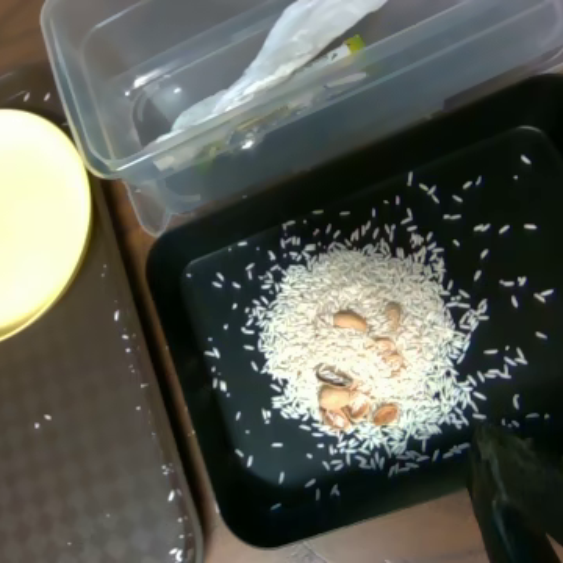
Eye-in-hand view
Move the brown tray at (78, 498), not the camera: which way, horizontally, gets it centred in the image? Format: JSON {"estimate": "right"}
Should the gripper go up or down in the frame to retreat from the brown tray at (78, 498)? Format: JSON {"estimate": "up"}
